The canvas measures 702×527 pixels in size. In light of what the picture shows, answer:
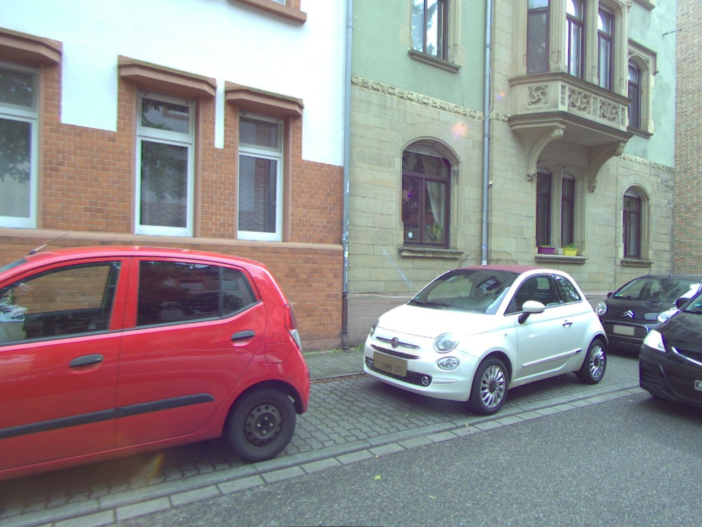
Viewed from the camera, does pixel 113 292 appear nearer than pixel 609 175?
Yes

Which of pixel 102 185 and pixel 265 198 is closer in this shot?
pixel 102 185

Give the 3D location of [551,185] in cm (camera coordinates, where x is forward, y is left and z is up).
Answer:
(1063, -485, 182)

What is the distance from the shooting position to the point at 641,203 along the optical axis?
13.3 meters

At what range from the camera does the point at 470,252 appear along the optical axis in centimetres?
923

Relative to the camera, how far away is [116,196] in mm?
5618

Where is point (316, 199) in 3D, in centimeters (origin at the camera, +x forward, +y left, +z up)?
(724, 59, 103)

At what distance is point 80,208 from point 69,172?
0.44 meters

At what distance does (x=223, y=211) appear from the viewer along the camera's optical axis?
251 inches

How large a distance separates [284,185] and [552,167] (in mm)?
7047

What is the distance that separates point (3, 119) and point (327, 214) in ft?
15.1

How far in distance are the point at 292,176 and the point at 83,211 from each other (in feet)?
9.91

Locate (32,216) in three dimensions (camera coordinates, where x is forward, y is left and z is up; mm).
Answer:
(5142, 3879, 548)

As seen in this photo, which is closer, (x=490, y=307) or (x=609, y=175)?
(x=490, y=307)

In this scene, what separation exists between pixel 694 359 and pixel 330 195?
523 centimetres

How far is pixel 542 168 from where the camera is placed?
10.7 m

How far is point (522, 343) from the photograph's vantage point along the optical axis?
480 centimetres

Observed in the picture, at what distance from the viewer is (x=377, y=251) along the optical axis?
7907mm

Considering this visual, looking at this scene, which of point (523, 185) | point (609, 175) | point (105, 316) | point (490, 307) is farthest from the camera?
point (609, 175)

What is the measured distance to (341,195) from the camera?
740cm

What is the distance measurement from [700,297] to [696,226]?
51.9 ft

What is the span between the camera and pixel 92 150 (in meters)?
5.47

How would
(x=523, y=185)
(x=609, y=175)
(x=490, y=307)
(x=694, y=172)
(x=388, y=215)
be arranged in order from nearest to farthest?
(x=490, y=307), (x=388, y=215), (x=523, y=185), (x=609, y=175), (x=694, y=172)
